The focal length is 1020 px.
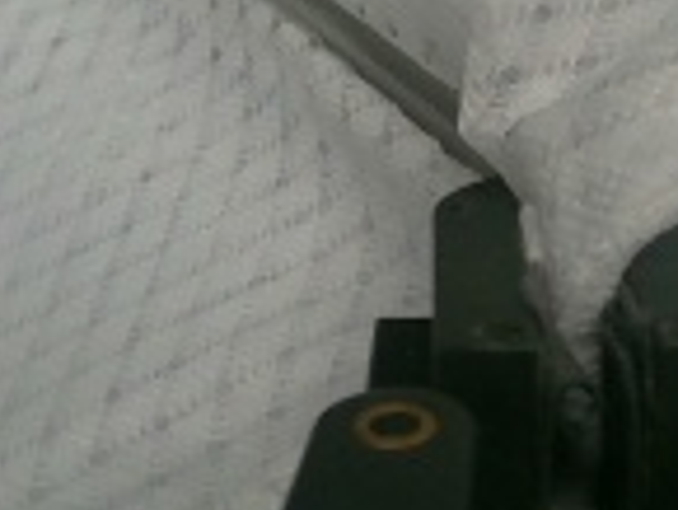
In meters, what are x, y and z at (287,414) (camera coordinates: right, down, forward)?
(-0.006, 0.018, 0.121)

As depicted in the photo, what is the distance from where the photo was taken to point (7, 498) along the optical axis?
116mm

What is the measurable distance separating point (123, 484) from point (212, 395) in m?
0.01

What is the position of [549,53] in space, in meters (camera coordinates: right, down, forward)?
(0.023, -0.022, 0.106)

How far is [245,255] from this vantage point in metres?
0.13

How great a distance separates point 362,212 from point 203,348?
1.01 inches

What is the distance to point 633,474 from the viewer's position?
0.247 ft

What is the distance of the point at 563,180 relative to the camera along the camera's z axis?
9.5 centimetres

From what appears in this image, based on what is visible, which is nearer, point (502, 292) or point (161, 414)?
point (502, 292)

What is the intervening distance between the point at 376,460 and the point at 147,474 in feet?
0.18

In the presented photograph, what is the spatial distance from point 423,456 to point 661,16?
2.40 inches

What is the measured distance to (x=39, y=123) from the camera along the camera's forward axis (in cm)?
14.5

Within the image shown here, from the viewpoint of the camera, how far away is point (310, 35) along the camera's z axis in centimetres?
14.0

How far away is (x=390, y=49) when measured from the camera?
133 mm

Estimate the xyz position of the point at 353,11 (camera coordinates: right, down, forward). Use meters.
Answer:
(0.002, -0.033, 0.137)

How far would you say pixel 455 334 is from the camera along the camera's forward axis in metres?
0.08

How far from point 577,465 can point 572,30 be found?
0.154 feet

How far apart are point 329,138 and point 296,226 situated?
1.3cm

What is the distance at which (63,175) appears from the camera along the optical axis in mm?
140

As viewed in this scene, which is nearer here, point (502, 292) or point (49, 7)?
point (502, 292)
